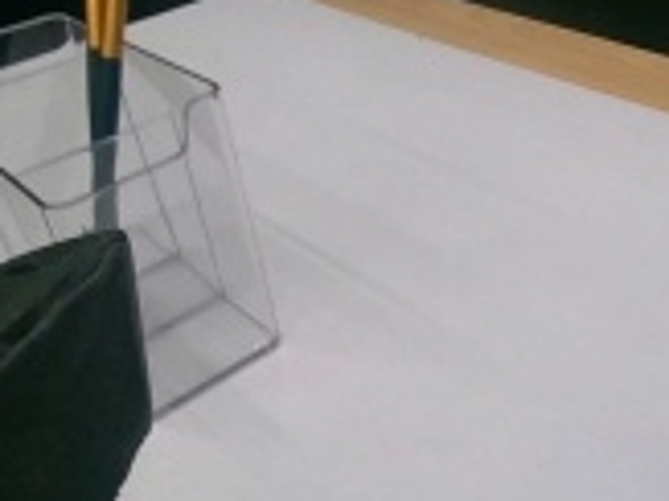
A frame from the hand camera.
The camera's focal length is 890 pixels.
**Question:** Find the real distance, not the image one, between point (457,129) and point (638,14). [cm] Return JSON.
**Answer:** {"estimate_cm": 129.3}

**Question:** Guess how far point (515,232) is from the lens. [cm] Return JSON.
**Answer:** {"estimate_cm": 37.2}

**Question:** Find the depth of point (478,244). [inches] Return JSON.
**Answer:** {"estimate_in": 14.5}

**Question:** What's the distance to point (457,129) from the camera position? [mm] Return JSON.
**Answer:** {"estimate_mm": 455}

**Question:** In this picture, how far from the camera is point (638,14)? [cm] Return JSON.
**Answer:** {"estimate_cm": 158.4}

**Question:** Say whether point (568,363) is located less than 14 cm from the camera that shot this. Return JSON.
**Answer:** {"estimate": false}

